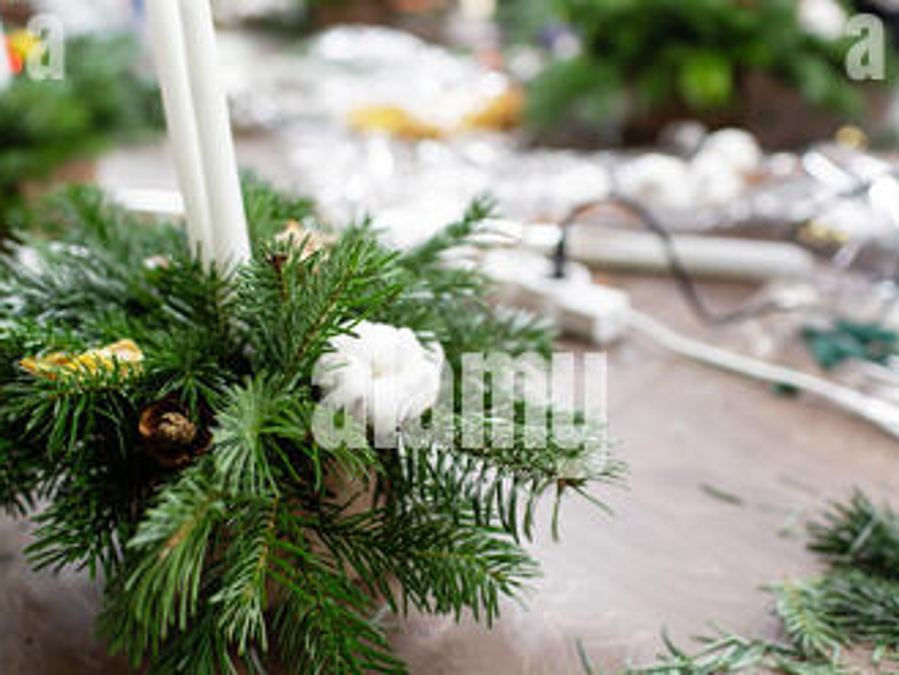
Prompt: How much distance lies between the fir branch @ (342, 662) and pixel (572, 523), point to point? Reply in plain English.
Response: Close to 20.2 cm.

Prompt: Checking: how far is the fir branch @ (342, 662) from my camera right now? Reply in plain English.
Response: Roughly 49.5 cm.

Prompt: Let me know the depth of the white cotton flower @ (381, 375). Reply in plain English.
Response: Its depth is about 51.3 cm.

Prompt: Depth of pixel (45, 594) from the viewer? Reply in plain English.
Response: Maybe 60.3 cm.

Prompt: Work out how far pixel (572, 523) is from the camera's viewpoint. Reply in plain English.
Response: Pixel (572, 523) sits about 66.5 cm away.

